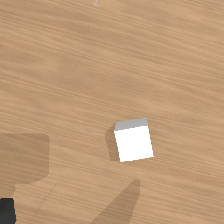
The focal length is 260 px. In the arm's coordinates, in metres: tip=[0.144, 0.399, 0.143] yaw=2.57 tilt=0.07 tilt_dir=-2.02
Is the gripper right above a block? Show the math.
Block: at (133, 139)
Spot straight below the gripper: (130, 138)
Error right in the picture ≈ 0.003 m
Error up in the picture ≈ -0.001 m
Picture right, in the arm's axes = (cos(yaw), sin(yaw)) = (cos(2.57), sin(2.57)) = (-0.841, 0.541)
Picture up, in the arm's axes = (-sin(yaw), cos(yaw)) = (-0.541, -0.841)
Move = error right × picture right + error up × picture up = 0.003 × (-0.841, 0.541) + (-0.001) × (-0.541, -0.841) = (-0.002, 0.002) m
Target = tip + move = (0.144, 0.399) + (-0.002, 0.002) = (0.142, 0.401) m
Length of the move = √((-0.002)² + 0.002²) = 0.003 m
Lined up (within 0.02 m)? 0.003 < 0.02, so yes
